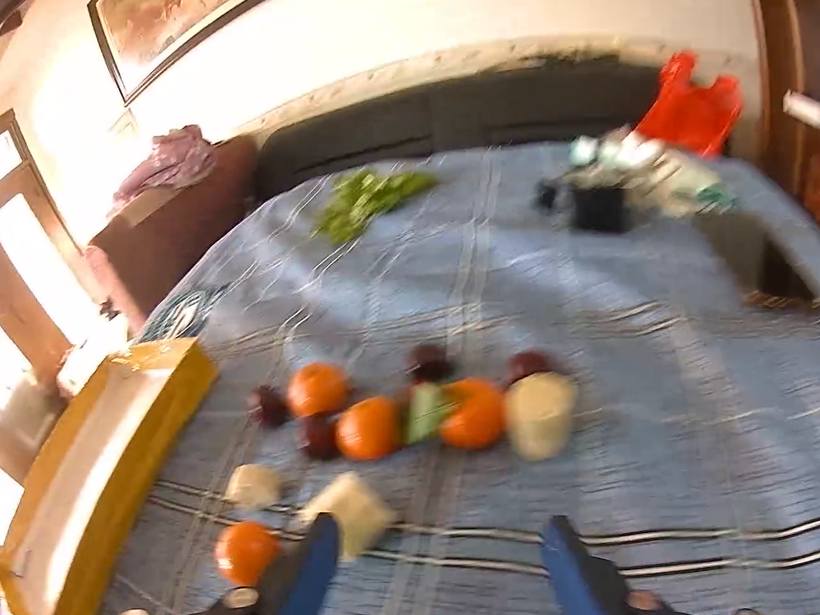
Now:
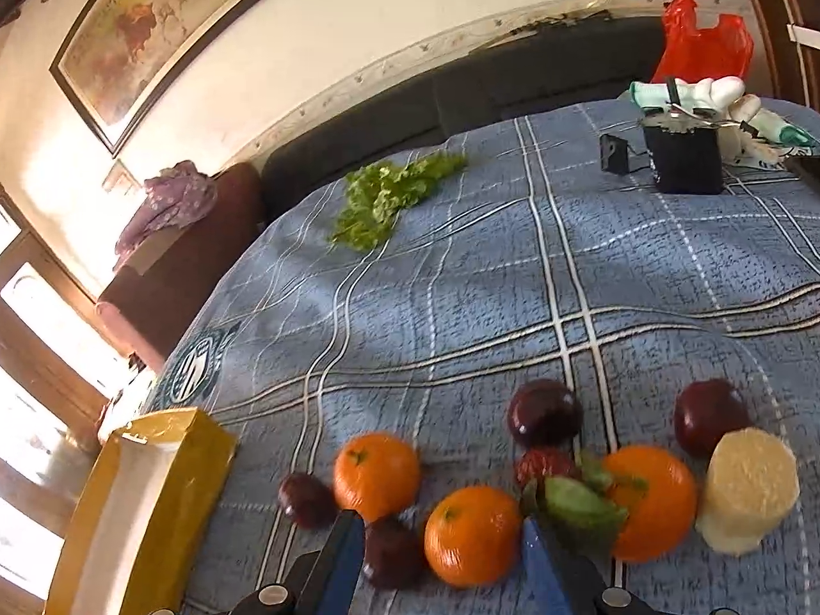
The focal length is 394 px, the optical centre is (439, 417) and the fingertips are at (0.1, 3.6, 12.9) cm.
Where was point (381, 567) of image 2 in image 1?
[309, 444]
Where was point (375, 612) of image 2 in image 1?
[301, 476]
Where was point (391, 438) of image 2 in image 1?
[331, 368]
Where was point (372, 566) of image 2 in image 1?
[304, 442]
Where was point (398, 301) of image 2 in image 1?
[356, 283]
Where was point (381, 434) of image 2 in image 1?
[325, 366]
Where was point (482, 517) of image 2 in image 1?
[375, 415]
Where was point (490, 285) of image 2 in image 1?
[421, 281]
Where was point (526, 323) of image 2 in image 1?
[438, 307]
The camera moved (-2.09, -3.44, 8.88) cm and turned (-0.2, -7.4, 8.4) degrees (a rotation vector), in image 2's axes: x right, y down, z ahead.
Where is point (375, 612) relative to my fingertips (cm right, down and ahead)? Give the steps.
Match in image 1: (301, 476)
Lens distortion: too large to triangulate
Depth ≈ 14.4 cm
Right of the camera ≈ -2.6 cm
Down from the camera ≈ 7.8 cm
Offset = (right, down, depth) - fingertips = (-2.6, 7.8, 14.4) - (0.1, 3.6, 12.9) = (-2.7, 4.2, 1.5) cm
Would closing now pinch that exact spot? no
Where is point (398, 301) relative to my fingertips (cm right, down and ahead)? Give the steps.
Match in image 1: (356, 283)
Lens distortion: small
With the camera's turn undone = (356, 283) rotated by (0.2, 7.4, -8.4) degrees = (390, 294)
Parallax in x = 390 - 398 = -8 px, too small to triangulate
Depth ≈ 24.5 cm
Right of the camera ≈ -2.7 cm
Down from the camera ≈ -7.5 cm
Offset = (right, down, depth) - fingertips = (-2.7, -7.5, 24.5) - (0.1, 3.6, 12.9) = (-2.8, -11.1, 11.6) cm
Would closing now pinch that exact spot? no
